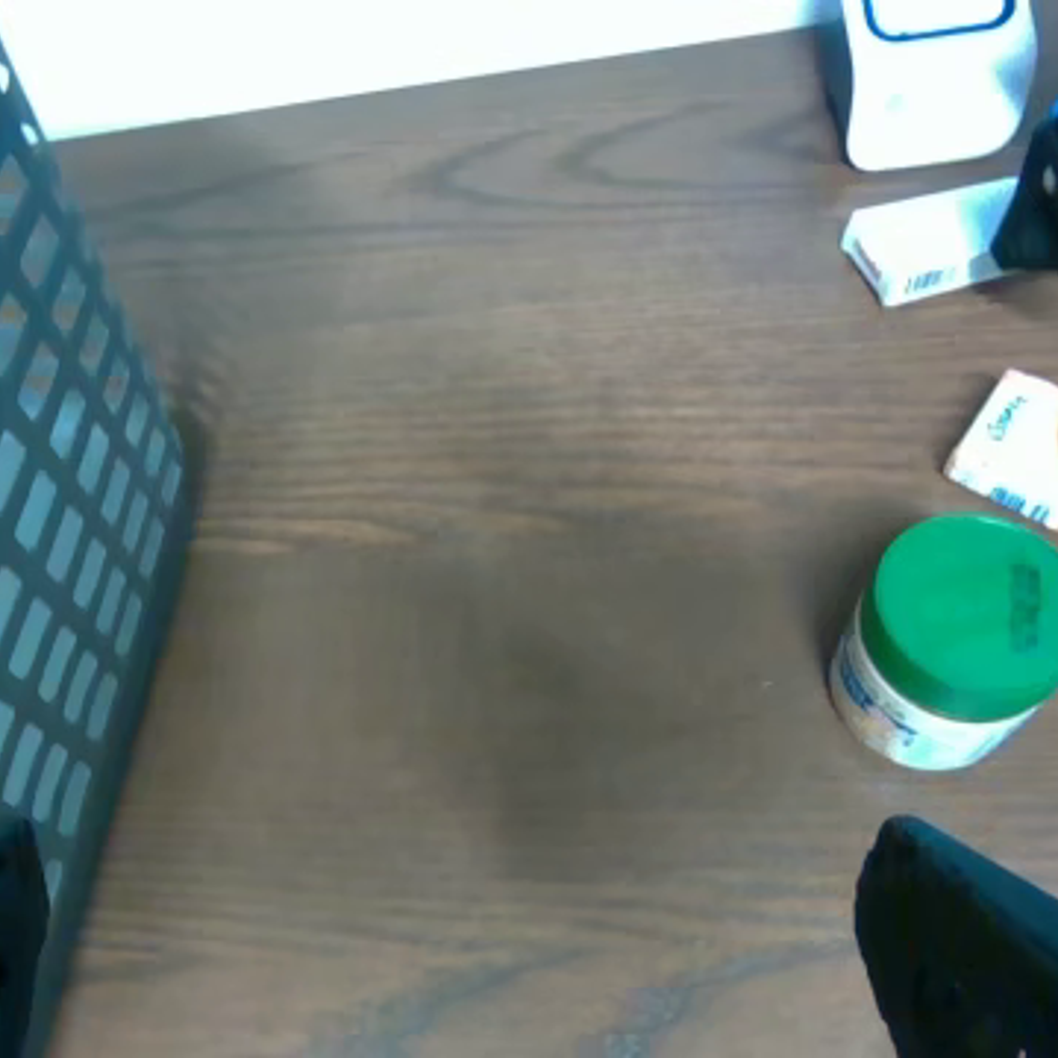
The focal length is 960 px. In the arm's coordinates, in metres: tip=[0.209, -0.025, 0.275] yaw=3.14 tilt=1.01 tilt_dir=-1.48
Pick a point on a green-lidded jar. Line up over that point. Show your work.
Green-lidded jar: pixel (962, 645)
Going straight down, the gripper lands at: (559, 1044)
Error right in the image ≈ 0.138 m
Error up in the image ≈ 0.107 m
Image right, in the arm's axes = (cos(yaw), sin(yaw)) = (cos(3.14), sin(3.14)) = (-1.000, 0.002)
Image up, in the arm's axes = (-sin(yaw), cos(yaw)) = (-0.002, -1.000)
Move = error right * image right + error up * image up = 0.138 * (-1.000, 0.002) + 0.107 * (-0.002, -1.000) = (-0.138, -0.107) m
Goal = tip + move = (0.209, -0.025) + (-0.138, -0.107) = (0.071, -0.132) m
Length of the move = sqrt((-0.138)^2 + (-0.107)^2) = 0.175 m
Lined up to begin with (within 0.02 m)? 0.175 >= 0.02, so no
